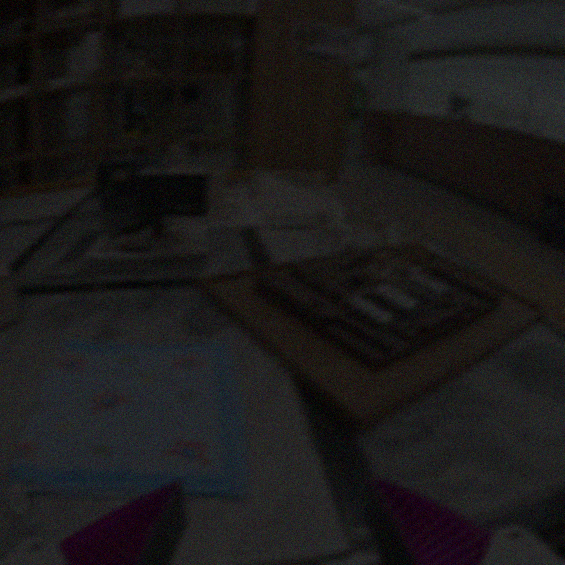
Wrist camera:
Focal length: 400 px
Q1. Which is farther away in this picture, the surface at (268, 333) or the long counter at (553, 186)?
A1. the long counter at (553, 186)

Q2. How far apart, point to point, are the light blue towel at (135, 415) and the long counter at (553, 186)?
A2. 181.8 inches

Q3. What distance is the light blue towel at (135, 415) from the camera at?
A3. 16.5 inches

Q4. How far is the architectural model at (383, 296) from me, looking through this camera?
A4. 25.8 inches

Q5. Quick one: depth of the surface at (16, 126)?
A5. 113.8 inches

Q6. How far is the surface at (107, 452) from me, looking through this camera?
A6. 14.2 inches

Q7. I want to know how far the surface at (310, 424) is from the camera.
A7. 17.2 inches

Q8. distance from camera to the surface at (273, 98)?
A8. 105.1 inches

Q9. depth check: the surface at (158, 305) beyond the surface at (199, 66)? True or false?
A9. false

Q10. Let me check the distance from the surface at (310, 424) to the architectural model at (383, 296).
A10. 11.5 inches

